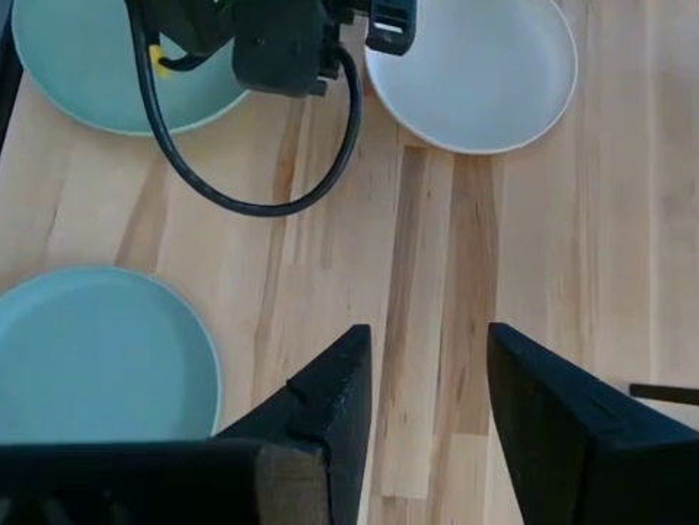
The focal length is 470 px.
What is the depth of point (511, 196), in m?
0.406
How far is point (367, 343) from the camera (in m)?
0.093
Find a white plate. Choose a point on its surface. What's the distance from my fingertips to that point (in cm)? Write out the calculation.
Where the fingertips would meet: at (435, 343), depth ≈ 10.9 cm
White plate: at (475, 89), depth ≈ 41.7 cm
Forward = object depth − fingertip depth = 41.7 − 10.9 = 30.8 cm
Right of the fingertips ≈ 6.5 cm
Down from the fingertips ≈ -17.2 cm
Distance = √(forward² + right² + down²) = √(30.8² + 6.5² + (-17.2)²) = 35.9 cm
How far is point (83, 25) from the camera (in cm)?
38.9
